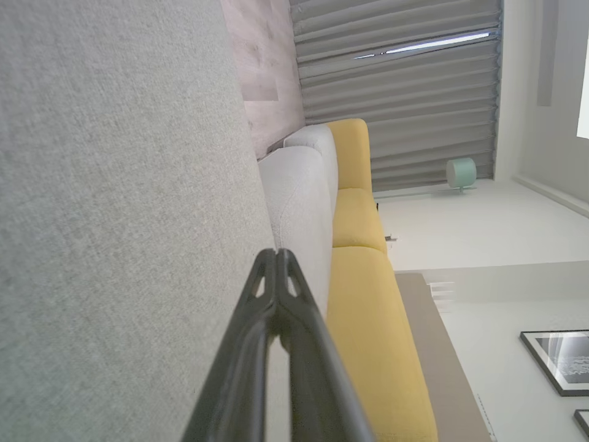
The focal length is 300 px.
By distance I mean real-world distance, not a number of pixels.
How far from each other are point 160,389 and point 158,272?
6.4 centimetres

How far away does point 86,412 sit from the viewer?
114mm

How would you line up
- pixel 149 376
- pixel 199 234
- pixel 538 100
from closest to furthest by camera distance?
pixel 149 376
pixel 199 234
pixel 538 100

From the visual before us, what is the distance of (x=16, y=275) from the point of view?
0.095 metres

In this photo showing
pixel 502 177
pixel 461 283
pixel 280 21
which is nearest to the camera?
pixel 461 283

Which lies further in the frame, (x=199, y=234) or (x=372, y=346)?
(x=372, y=346)

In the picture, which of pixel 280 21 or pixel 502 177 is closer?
pixel 280 21

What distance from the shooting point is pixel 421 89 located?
3233mm

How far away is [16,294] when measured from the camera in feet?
0.309

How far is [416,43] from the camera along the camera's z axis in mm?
3088

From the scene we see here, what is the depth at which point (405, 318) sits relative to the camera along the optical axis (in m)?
1.222

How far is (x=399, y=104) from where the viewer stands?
3308 mm

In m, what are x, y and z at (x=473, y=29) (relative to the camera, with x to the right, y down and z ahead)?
(1.707, -1.831, 2.988)

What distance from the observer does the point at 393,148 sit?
11.400 feet

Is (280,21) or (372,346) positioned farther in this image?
(280,21)

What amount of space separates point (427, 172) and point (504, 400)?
8.628 ft

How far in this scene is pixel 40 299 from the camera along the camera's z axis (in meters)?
0.102

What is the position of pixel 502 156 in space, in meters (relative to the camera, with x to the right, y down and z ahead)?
(2.190, -0.684, 3.309)

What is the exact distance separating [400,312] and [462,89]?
9.480 ft

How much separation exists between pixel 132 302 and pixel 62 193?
61 millimetres

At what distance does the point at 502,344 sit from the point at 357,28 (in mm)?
3029

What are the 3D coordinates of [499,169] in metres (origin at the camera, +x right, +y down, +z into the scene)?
(2.194, -0.556, 3.362)

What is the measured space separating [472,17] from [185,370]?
3.849 meters
